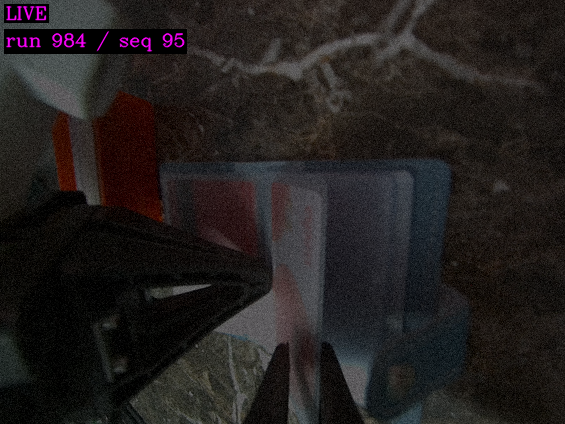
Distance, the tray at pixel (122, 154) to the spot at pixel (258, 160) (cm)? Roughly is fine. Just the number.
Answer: 11
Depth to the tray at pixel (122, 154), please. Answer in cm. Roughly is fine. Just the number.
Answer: 18
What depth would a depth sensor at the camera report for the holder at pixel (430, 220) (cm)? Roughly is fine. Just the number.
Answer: 8
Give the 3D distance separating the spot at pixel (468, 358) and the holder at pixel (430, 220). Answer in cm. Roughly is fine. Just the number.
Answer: 5
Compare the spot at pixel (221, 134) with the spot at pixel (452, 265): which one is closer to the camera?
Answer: spot at pixel (452, 265)
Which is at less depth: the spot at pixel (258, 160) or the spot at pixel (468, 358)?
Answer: spot at pixel (468, 358)
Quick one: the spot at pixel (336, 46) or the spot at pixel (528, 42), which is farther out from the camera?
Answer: spot at pixel (336, 46)
